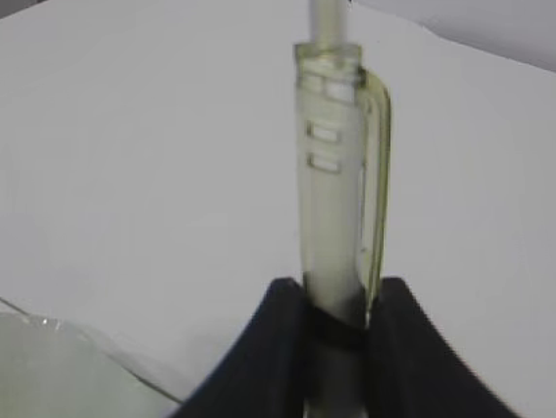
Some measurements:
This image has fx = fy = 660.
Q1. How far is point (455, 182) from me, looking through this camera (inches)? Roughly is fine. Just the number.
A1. 23

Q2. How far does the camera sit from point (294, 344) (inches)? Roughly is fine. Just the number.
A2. 4

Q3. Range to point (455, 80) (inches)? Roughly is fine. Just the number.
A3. 29

